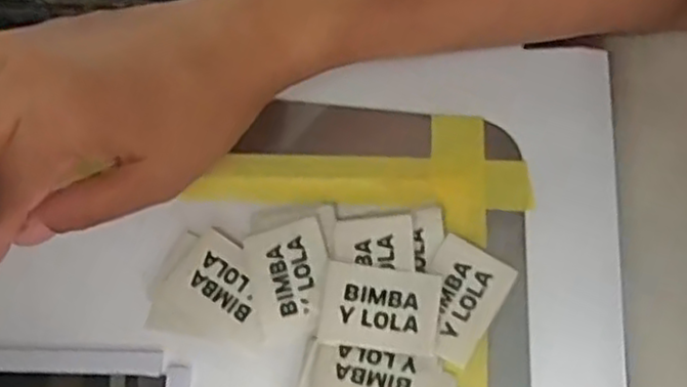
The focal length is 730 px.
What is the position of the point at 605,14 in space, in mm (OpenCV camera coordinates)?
(117, -80, 322)

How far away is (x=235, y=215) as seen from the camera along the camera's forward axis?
336mm

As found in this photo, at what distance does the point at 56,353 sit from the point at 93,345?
0.054 ft

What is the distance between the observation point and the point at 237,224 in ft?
1.096

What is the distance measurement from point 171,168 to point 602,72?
20.9 centimetres

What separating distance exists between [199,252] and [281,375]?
2.60 inches

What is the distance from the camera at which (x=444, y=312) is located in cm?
30.2

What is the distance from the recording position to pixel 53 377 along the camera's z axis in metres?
0.316

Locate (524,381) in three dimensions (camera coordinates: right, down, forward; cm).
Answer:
(7.4, 7.7, 29.4)

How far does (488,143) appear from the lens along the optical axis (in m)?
0.337

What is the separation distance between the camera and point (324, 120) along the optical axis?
352 mm

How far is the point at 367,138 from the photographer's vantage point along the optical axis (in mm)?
346

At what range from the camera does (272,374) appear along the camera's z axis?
30.4cm

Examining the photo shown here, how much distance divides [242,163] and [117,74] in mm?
84

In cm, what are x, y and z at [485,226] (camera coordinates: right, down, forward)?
(6.3, 1.5, 31.8)

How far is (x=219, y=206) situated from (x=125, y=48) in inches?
3.37

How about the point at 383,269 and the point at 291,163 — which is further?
the point at 291,163

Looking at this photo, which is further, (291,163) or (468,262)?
(291,163)

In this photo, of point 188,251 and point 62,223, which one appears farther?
point 188,251

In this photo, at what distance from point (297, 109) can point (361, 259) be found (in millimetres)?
87

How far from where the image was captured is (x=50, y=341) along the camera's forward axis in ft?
1.057
